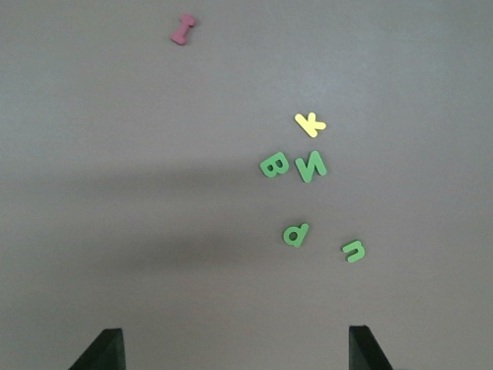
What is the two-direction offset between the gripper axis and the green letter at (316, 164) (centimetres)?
7.7 centimetres to the right; 6.0 centimetres up
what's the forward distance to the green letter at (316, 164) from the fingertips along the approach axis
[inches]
11.8 inches
